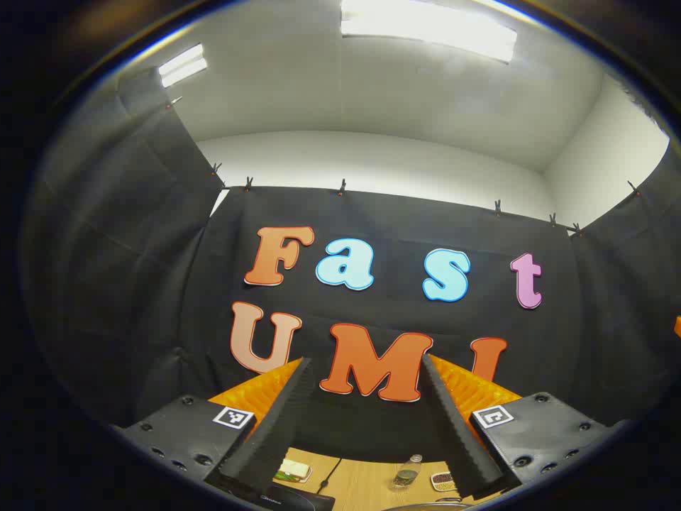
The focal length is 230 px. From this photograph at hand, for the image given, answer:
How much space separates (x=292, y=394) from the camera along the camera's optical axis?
0.097 m

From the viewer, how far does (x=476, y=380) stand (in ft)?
0.284

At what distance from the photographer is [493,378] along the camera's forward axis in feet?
1.753

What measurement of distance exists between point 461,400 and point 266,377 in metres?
0.105

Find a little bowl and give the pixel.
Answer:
(443, 481)

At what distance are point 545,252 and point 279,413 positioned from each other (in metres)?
1.237

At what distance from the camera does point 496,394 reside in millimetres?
70

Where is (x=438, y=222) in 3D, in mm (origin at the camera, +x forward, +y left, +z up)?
(895, -417, 163)

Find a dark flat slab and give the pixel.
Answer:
(293, 500)

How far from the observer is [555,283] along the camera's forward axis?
67.7 cm

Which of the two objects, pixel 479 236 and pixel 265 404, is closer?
pixel 265 404

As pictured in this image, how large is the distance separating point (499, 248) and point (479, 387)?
0.958m

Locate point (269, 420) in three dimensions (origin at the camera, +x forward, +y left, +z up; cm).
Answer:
(6.9, 3.3, -7.9)

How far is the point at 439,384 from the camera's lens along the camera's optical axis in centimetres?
9.3

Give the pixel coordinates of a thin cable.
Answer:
[325,480]

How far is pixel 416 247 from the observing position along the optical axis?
836 mm

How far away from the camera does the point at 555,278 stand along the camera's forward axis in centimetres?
68.9

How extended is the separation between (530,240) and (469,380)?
112.4cm

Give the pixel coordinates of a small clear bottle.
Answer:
[406,472]
